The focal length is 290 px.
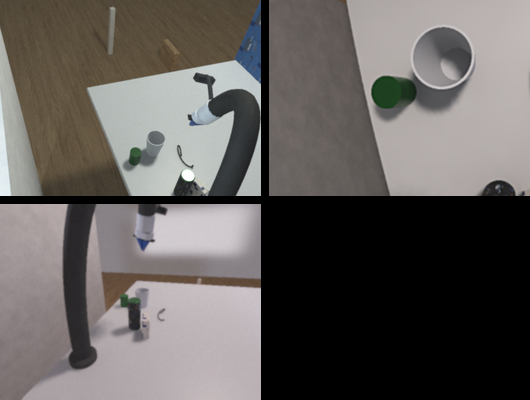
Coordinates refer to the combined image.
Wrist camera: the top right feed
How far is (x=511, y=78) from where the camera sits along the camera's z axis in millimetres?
407

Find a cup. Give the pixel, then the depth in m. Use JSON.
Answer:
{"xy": [443, 57], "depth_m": 0.443}

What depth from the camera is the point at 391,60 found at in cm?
48.1

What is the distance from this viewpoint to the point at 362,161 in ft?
3.50

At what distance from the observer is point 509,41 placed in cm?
40.7

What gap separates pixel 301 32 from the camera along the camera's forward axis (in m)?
0.92

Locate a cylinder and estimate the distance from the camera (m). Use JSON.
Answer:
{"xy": [392, 92], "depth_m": 0.410}

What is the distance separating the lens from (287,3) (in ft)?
2.89

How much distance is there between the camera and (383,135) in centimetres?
48.9
